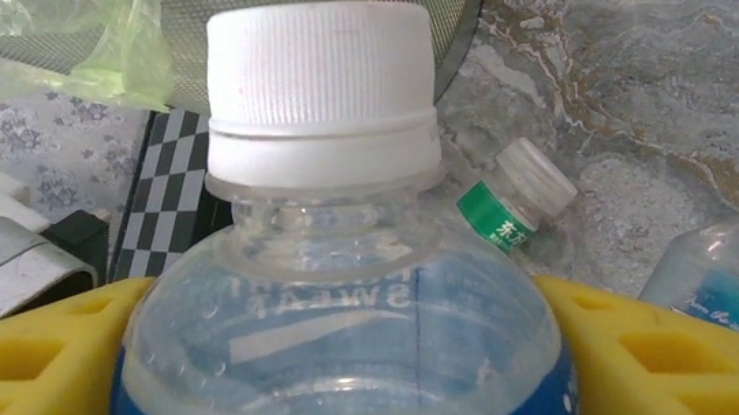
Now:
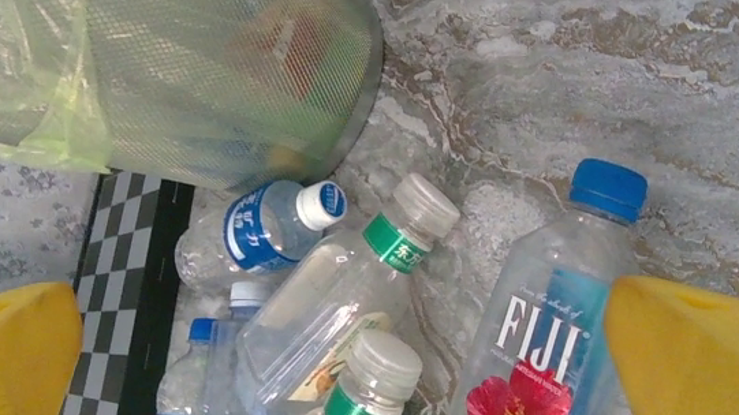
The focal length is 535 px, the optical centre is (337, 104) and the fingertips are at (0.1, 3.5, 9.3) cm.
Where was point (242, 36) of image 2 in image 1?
out of view
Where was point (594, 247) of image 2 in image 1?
out of view
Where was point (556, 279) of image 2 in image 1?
out of view
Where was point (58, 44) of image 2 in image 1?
out of view
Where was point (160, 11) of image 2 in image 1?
out of view
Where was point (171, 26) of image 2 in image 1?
out of view
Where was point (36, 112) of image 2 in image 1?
[89, 36]
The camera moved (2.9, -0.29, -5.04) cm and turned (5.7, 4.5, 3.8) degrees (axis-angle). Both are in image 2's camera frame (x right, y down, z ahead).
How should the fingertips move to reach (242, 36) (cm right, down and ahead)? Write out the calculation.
Match in image 1: out of view, so can't triangulate
Estimated depth ≈ 33.2 cm
Right of the camera = (x - centre x) × depth / focal length = (242 - 337) × 33.2 / 535 = -5.9 cm
Down from the camera = (y - centre y) × depth / focal length = (36 - 104) × 33.2 / 535 = -4.2 cm
Offset = (right, down, depth) - fingertips = (-5.9, -4.2, 33.2) - (0.1, 3.5, 9.3) = (-6.0, -7.7, 23.9) cm
Would closing now pinch that exact spot? no
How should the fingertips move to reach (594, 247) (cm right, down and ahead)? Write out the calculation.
Match in image 1: out of view, so can't triangulate
Estimated depth ≈ 22.3 cm
Right of the camera = (x - centre x) × depth / focal length = (594 - 337) × 22.3 / 535 = 10.7 cm
Down from the camera = (y - centre y) × depth / focal length = (247 - 104) × 22.3 / 535 = 6.0 cm
Offset = (right, down, depth) - fingertips = (10.7, 6.0, 22.3) - (0.1, 3.5, 9.3) = (10.6, 2.5, 13.0) cm
Would closing now pinch that exact spot? no
